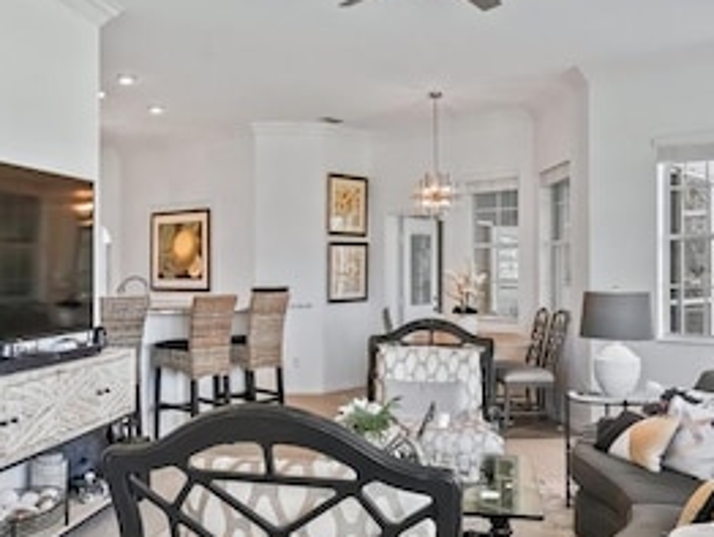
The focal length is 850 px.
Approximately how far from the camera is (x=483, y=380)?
4792 millimetres

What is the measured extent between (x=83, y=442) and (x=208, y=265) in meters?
5.00

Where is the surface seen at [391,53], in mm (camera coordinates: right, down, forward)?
(233, -1545, 6109)

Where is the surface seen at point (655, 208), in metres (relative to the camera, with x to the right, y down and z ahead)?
(2.18, -0.44, 6.34)

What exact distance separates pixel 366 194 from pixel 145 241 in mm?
2666

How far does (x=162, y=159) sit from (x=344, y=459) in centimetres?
854

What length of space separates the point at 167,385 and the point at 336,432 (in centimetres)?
517

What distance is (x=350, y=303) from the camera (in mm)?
9356

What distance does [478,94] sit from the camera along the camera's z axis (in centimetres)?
758

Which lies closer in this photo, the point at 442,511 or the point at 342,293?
the point at 442,511

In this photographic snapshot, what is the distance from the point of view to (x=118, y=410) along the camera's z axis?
4.33 metres

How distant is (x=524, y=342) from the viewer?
330 inches

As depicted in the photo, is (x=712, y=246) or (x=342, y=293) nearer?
(x=712, y=246)

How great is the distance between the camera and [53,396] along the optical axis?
3669 millimetres

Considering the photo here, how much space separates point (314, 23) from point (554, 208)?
3.61 m

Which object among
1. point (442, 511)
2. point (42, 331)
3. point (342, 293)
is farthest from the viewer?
point (342, 293)

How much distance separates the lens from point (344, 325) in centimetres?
927

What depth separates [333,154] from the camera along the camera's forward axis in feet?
30.0

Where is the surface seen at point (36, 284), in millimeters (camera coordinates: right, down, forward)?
(-1535, 79, 3988)

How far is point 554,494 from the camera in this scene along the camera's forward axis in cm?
504

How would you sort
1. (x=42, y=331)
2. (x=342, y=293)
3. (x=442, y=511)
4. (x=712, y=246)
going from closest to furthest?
(x=442, y=511) → (x=42, y=331) → (x=712, y=246) → (x=342, y=293)

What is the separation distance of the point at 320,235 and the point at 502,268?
1942 millimetres
